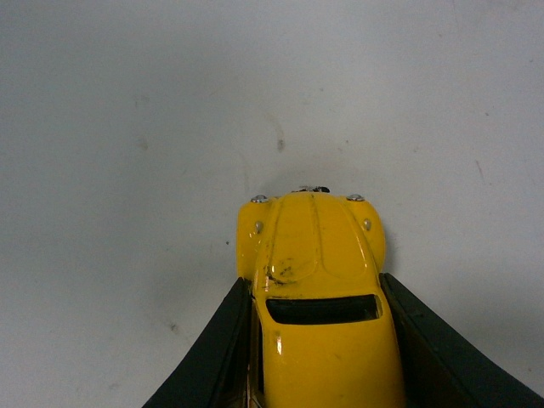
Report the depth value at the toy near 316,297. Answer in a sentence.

I'd say 8 centimetres.

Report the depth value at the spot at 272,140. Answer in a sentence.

I'd say 14 centimetres.

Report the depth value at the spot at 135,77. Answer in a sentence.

I'd say 14 centimetres.

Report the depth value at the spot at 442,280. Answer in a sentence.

I'd say 12 centimetres.

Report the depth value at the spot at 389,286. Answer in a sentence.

I'd say 9 centimetres.

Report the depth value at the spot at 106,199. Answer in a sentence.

I'd say 12 centimetres.

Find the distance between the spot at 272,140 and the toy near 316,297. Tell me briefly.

approx 7 centimetres

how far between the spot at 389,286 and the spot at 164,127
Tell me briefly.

roughly 10 centimetres

